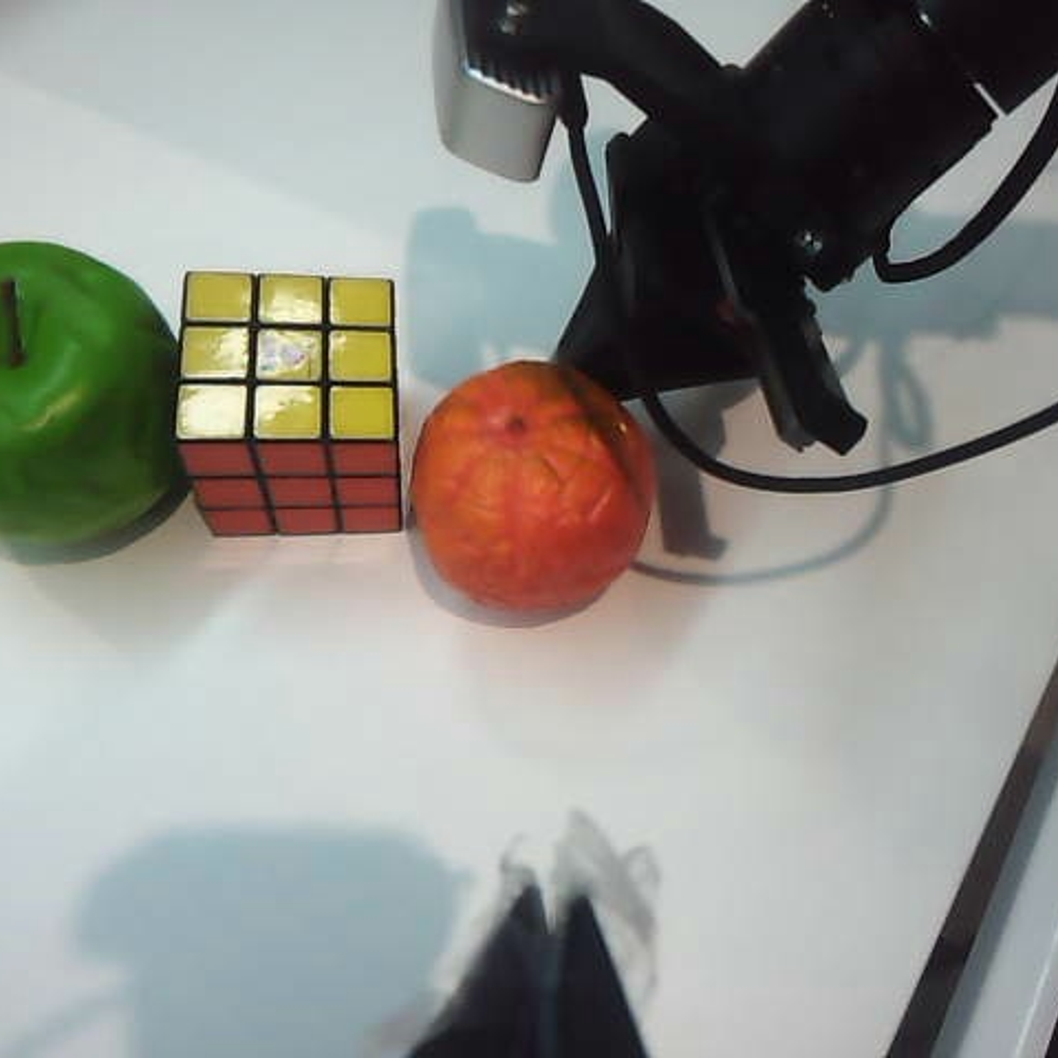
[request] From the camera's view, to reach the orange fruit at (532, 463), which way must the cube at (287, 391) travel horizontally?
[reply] right
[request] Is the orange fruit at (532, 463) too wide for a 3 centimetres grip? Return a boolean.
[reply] True
